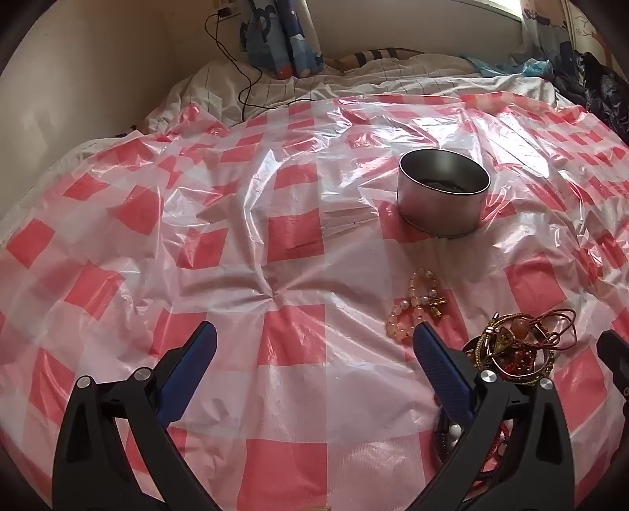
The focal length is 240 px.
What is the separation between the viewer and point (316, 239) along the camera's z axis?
234 mm

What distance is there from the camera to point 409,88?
525mm

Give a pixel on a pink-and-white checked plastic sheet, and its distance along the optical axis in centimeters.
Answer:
(291,236), 24.3 centimeters

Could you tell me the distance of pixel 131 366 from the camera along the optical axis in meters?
0.150

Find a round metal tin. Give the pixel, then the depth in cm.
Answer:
(444, 196), 18.3 cm

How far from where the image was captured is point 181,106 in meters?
0.482

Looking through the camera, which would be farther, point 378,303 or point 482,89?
point 482,89

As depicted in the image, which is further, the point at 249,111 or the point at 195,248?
the point at 249,111

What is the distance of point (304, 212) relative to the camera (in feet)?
0.839

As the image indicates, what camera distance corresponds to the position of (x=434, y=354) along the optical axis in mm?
85

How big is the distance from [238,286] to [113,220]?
16.2 cm

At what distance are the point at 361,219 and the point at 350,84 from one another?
655mm

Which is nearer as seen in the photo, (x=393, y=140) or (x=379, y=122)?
(x=393, y=140)

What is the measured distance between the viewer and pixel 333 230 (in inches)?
9.26

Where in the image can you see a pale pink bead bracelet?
[412,302]

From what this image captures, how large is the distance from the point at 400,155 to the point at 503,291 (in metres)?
0.243

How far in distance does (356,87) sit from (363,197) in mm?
556

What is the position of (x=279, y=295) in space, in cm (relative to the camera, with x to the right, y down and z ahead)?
(-2.9, 3.5, 20.9)

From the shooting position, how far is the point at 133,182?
23.8 cm

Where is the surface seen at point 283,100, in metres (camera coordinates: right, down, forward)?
(-0.088, -0.476, 0.629)
